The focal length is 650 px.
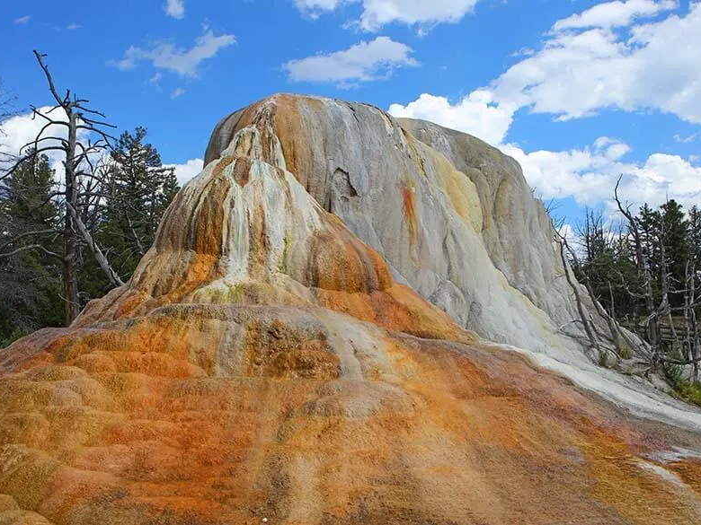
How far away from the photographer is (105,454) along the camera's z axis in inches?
214

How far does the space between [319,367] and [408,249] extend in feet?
24.0

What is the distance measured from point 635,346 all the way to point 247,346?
368 inches

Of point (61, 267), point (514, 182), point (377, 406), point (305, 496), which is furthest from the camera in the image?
point (61, 267)

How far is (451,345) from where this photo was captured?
8.01 meters

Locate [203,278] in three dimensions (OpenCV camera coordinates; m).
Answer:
(-2.05, 0.22, 9.02)

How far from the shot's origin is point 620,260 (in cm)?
3441

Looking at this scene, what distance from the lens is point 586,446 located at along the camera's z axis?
6.28 m

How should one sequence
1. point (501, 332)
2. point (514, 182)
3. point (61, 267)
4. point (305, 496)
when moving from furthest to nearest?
1. point (61, 267)
2. point (514, 182)
3. point (501, 332)
4. point (305, 496)

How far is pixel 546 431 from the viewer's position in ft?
21.1

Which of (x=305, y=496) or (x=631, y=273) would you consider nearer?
(x=305, y=496)

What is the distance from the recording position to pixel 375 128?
14.6 metres

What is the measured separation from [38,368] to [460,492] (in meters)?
4.41

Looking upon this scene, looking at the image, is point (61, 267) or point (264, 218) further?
point (61, 267)

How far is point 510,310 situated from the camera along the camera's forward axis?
1484 cm

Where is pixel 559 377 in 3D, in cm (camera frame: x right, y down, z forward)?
(257, 142, 794)

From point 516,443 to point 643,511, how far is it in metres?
1.32

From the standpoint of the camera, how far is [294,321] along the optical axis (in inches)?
288

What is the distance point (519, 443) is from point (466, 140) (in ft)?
49.7

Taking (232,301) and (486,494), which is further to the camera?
(232,301)

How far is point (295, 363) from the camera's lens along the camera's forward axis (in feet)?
22.5

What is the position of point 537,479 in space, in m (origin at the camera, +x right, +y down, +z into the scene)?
(1.61, 1.87, 5.55)

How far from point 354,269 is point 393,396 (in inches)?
143
